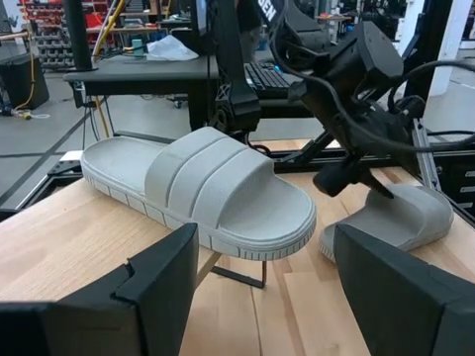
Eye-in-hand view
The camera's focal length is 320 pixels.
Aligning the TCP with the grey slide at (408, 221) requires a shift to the right.
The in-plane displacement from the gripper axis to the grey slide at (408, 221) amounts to 23.3 centimeters to the right and 15.6 centimeters down.
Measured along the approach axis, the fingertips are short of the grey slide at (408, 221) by 31.7 centimeters.
